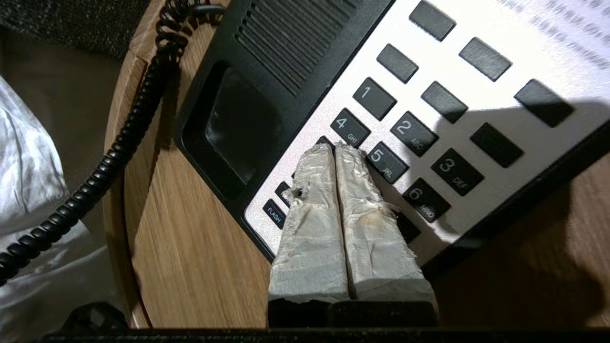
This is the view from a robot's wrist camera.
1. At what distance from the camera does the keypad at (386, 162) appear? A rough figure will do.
Around 12 centimetres.
